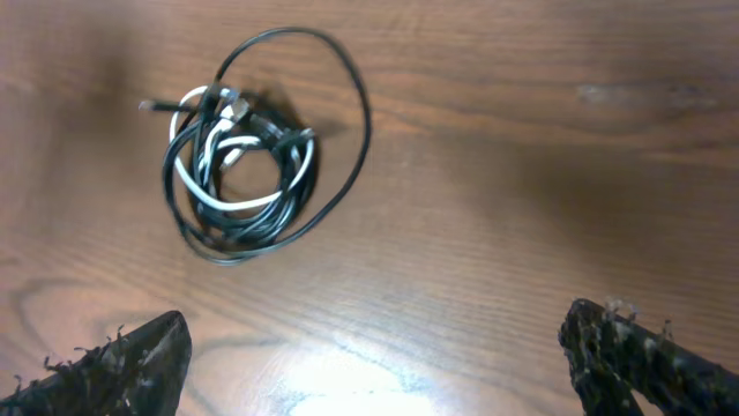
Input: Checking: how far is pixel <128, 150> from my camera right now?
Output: ~36.7 centimeters
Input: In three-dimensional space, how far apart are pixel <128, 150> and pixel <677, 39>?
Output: ~46.9 centimeters
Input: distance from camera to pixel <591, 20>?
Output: ~27.8 centimeters
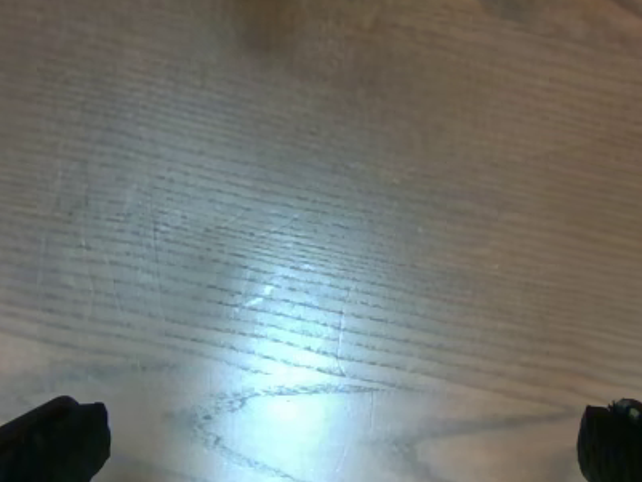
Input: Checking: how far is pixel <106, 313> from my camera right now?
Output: ~24.2 centimeters
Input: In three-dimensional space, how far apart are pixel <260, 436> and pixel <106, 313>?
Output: ~10.1 centimeters
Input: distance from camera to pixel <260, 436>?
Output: ~27.4 centimeters
